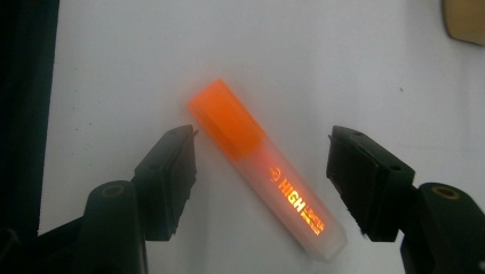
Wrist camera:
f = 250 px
Prompt: Ignore everything else; how wide is the orange highlighter @ x=221, y=114? Report lengths in inches.
Response: I'd put it at 1 inch.

Prompt: What is the longest dimension of the orange highlighter @ x=221, y=114? Report lengths in inches.
Response: Roughly 5 inches.

Prompt: Compute the depth of the orange highlighter @ x=221, y=114 in camera coordinates. Report lengths in inches.
Response: It's about 5 inches away.

